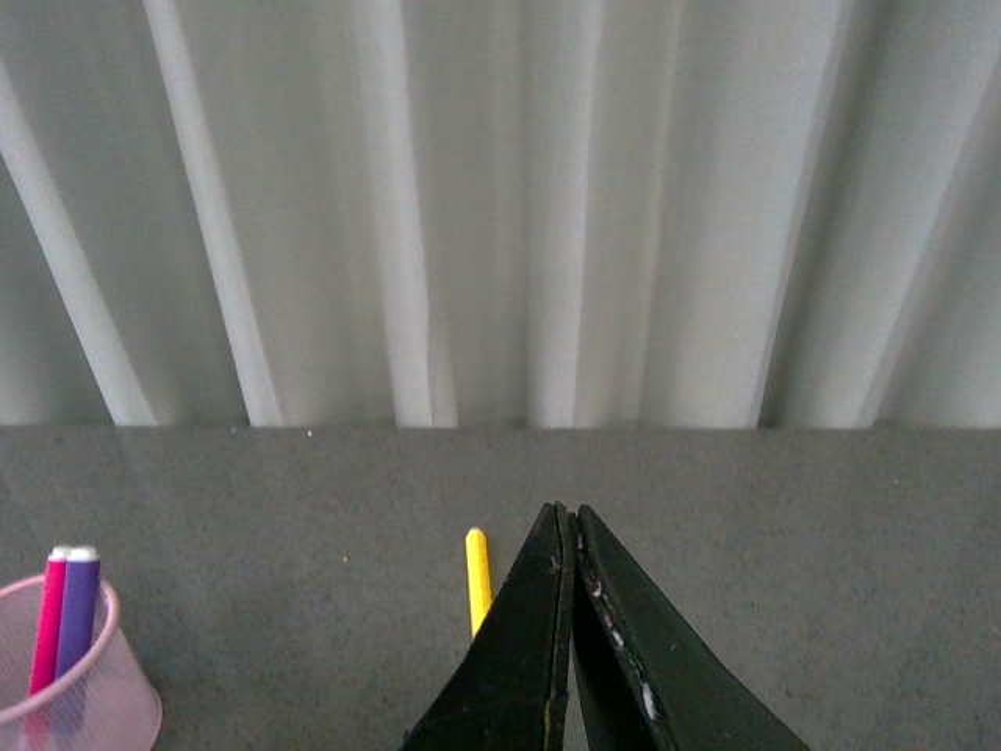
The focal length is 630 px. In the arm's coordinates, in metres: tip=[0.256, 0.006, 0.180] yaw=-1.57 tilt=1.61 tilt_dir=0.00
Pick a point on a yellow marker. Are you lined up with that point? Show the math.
Yellow marker: at (479, 576)
Where the gripper would land if it went straight down: below the picture
Gap right in the picture ≈ -0.034 m
Gap up in the picture ≈ 0.251 m
Picture right, in the arm's axes = (cos(yaw), sin(yaw)) = (cos(-1.57), sin(-1.57)) = (0.001, -1.000)
Picture up, in the arm's axes = (-sin(yaw), cos(yaw)) = (1.000, 0.001)
Move = gap right × picture right + gap up × picture up = -0.034 × (0.001, -1.000) + 0.251 × (1.000, 0.001) = (0.251, 0.034) m
Target = tip + move = (0.256, 0.006) + (0.251, 0.034) = (0.507, 0.040) m
Distance to move = √(0.251² + 0.034²) = 0.253 m
Lined up (within 0.02 m)? 0.253 ≥ 0.02, so no
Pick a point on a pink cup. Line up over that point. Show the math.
Pink cup: at (85, 712)
Where the gripper would land if it went straight down: below the picture
Gap right in the picture ≈ -0.225 m
Gap up in the picture ≈ 0.117 m
Picture right, in the arm's axes = (cos(yaw), sin(yaw)) = (cos(-1.57), sin(-1.57)) = (0.001, -1.000)
Picture up, in the arm's axes = (-sin(yaw), cos(yaw)) = (1.000, 0.001)
Move = gap right × picture right + gap up × picture up = -0.225 × (0.001, -1.000) + 0.117 × (1.000, 0.001) = (0.117, 0.225) m
Target = tip + move = (0.256, 0.006) + (0.117, 0.225) = (0.373, 0.231) m
Distance to move = √(0.117² + 0.225²) = 0.254 m
Lined up already (within 0.02 m)? 0.254 ≥ 0.02, so no
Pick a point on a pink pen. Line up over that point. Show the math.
Pink pen: at (49, 620)
Where the gripper would land if it went straight down: below the picture
Gap right in the picture ≈ -0.249 m
Gap up in the picture ≈ 0.144 m
Picture right, in the arm's axes = (cos(yaw), sin(yaw)) = (cos(-1.57), sin(-1.57)) = (0.001, -1.000)
Picture up, in the arm's axes = (-sin(yaw), cos(yaw)) = (1.000, 0.001)
Move = gap right × picture right + gap up × picture up = -0.249 × (0.001, -1.000) + 0.144 × (1.000, 0.001) = (0.144, 0.249) m
Target = tip + move = (0.256, 0.006) + (0.144, 0.249) = (0.400, 0.255) m
Distance to move = √(0.144² + 0.249²) = 0.288 m
Lined up already (within 0.02 m)? 0.288 ≥ 0.02, so no
